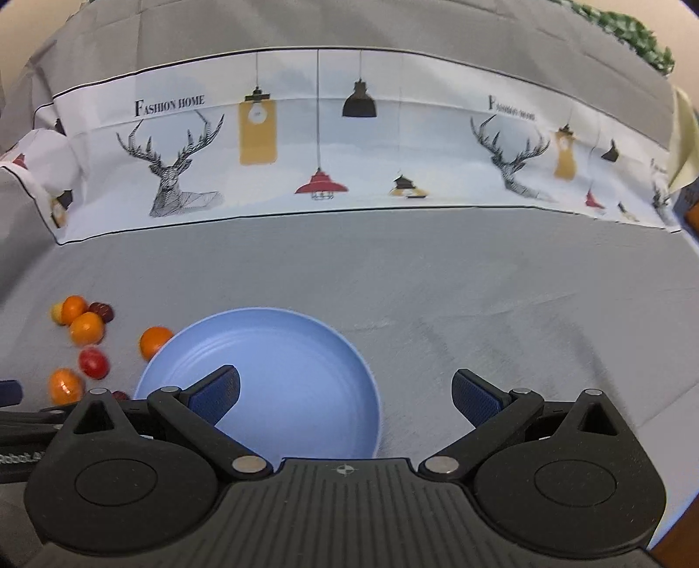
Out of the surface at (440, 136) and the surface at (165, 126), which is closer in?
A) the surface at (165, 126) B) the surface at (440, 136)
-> A) the surface at (165, 126)
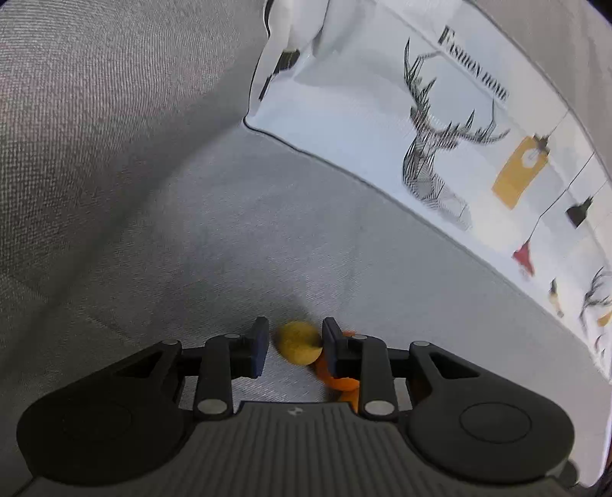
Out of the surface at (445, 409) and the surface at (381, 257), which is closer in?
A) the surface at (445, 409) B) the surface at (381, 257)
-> A) the surface at (445, 409)
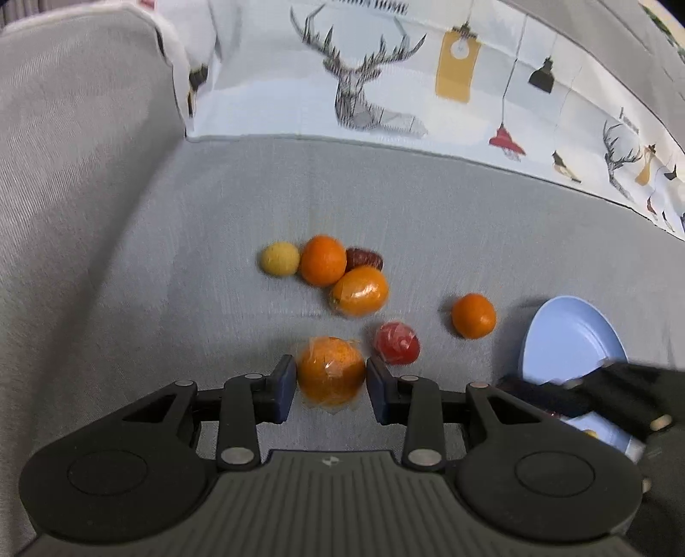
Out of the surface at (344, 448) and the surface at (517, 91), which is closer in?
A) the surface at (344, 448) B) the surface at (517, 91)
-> A) the surface at (344, 448)
